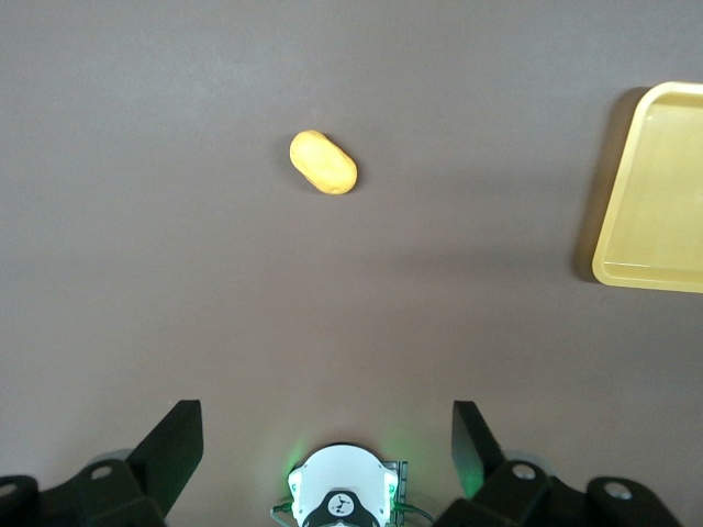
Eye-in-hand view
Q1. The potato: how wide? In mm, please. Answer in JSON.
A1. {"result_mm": 54}

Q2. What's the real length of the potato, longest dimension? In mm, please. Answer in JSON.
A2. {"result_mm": 92}

